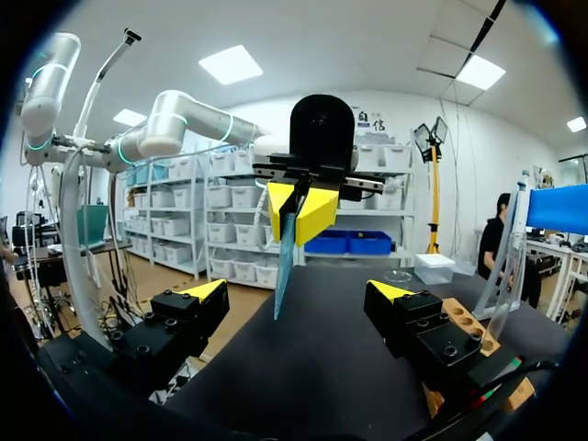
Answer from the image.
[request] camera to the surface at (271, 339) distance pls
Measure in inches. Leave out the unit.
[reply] 11.1
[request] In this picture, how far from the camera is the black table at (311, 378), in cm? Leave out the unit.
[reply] 19.1
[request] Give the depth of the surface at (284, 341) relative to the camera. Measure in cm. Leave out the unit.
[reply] 27.9
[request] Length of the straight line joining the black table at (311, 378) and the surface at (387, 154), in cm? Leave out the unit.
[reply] 193.7
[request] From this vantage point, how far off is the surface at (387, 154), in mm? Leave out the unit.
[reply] 1720
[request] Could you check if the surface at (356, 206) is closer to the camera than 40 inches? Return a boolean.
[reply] False
